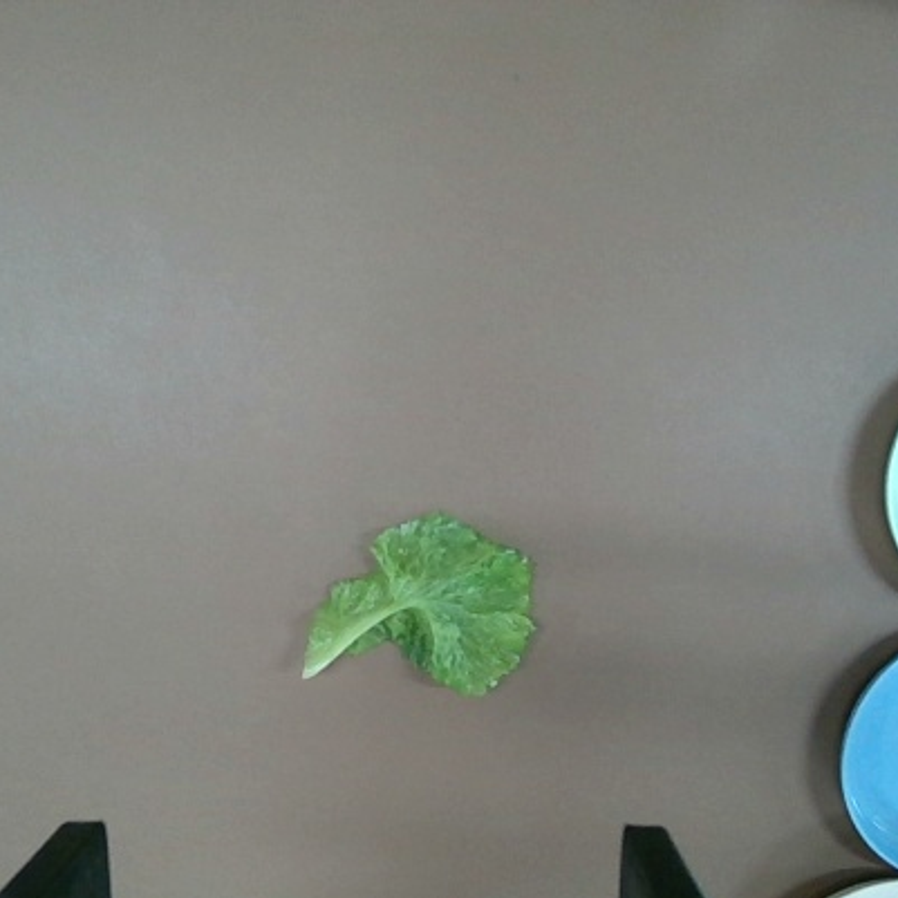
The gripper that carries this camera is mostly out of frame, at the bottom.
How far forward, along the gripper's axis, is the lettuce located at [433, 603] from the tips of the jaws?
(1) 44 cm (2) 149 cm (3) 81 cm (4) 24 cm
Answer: 1
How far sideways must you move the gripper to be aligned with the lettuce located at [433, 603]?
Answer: right 2 cm
